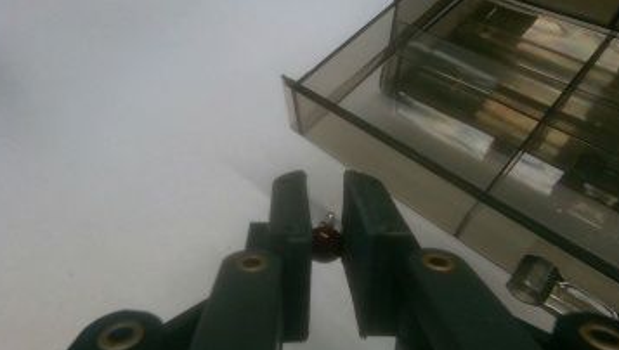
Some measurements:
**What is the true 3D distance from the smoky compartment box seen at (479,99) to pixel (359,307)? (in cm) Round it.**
~17 cm.

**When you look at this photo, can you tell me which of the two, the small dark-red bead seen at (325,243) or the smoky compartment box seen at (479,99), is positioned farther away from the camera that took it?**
The smoky compartment box.

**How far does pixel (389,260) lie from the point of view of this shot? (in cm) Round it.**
~7 cm.

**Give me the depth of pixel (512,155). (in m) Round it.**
~0.19 m.

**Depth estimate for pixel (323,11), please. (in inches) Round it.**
~11 in.

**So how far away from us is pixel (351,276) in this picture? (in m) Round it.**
~0.09 m.

